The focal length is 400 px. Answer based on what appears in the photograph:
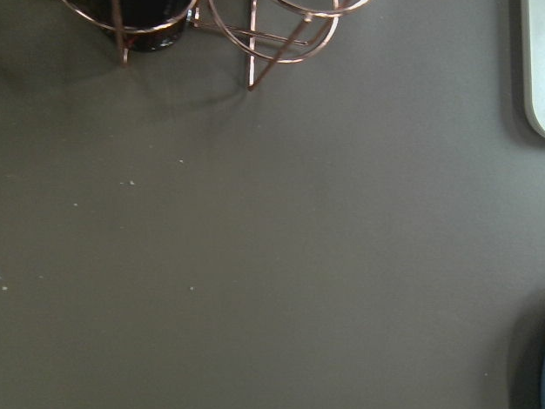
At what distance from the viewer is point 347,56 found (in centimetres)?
33.7

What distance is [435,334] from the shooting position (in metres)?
0.35

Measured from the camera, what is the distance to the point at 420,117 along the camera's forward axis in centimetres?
35.7

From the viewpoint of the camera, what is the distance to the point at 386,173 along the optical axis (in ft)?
1.12

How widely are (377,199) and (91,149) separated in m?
0.22

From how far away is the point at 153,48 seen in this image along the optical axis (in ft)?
0.90

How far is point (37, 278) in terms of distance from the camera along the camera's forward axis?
10.09 inches

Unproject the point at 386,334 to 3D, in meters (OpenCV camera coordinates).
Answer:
(0.095, 0.108, 0.334)

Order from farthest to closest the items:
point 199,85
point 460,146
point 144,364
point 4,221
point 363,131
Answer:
1. point 460,146
2. point 363,131
3. point 199,85
4. point 144,364
5. point 4,221

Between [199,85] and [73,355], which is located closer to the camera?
[73,355]

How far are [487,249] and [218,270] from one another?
251mm

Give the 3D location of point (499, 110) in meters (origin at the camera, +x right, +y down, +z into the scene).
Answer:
(0.217, -0.090, 0.386)

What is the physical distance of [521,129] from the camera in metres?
0.39

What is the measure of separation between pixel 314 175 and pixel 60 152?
0.18 m

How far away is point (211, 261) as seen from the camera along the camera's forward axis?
292 millimetres

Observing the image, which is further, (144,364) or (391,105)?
(391,105)

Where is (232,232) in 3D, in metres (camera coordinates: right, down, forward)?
(-0.030, 0.021, 0.298)

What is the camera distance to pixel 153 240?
28.0 cm

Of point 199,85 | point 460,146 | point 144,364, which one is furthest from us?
point 460,146

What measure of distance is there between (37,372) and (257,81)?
0.24 meters

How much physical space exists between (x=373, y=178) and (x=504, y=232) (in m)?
0.15

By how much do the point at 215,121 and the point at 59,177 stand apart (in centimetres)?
11.2

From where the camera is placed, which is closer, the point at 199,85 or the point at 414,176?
the point at 199,85
